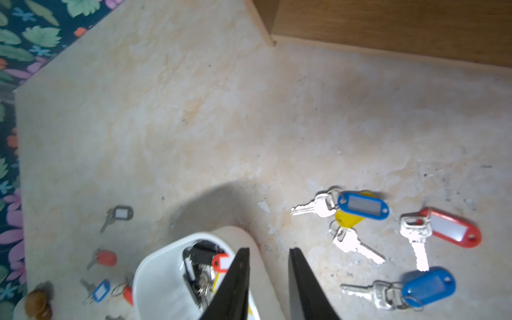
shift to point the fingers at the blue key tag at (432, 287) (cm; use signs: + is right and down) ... (+16.3, +9.4)
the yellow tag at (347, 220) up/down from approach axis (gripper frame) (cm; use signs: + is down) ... +6.0
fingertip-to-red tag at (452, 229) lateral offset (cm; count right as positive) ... +18.0
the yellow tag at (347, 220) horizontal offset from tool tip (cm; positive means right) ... +9.4
